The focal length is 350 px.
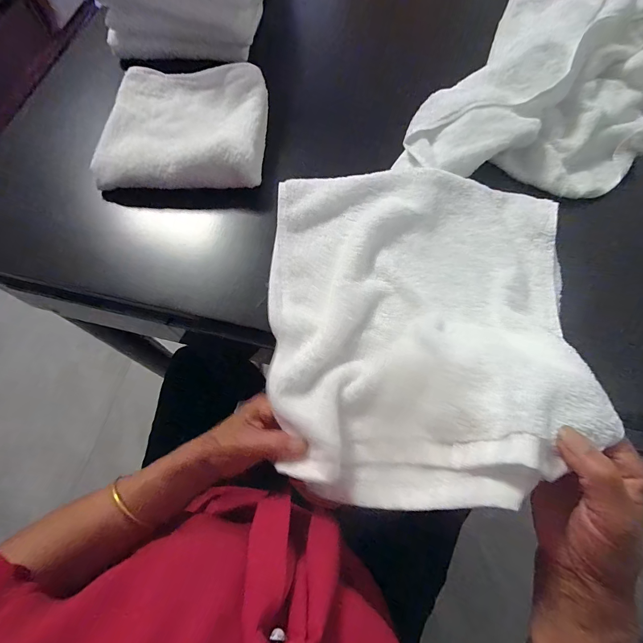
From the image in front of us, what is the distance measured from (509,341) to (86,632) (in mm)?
347

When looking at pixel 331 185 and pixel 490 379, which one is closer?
pixel 490 379

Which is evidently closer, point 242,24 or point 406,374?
point 406,374

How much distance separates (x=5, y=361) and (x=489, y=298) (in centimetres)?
146.5

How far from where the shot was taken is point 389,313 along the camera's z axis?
0.358 meters

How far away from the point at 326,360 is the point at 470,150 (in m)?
0.296

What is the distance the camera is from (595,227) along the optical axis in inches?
22.93

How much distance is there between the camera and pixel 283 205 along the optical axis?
15.58 inches

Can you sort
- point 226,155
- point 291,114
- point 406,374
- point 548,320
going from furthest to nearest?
point 291,114 → point 226,155 → point 548,320 → point 406,374

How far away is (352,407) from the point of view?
0.324 meters

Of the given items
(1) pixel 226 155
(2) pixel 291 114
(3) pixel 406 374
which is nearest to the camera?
(3) pixel 406 374

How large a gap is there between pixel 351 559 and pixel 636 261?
60.1cm

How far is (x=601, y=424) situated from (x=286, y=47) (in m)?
0.904

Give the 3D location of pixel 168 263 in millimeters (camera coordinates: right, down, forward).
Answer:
(-282, -107, 647)

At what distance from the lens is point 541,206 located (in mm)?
396

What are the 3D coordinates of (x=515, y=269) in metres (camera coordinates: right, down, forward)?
(0.200, -0.054, 0.364)

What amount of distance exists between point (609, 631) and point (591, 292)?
0.500 meters

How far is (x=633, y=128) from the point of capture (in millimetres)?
426

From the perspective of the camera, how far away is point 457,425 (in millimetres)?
264

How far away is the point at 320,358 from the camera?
1.068 feet

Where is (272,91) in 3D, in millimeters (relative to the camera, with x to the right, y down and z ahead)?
(-114, -535, 817)

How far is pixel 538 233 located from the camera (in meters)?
0.381
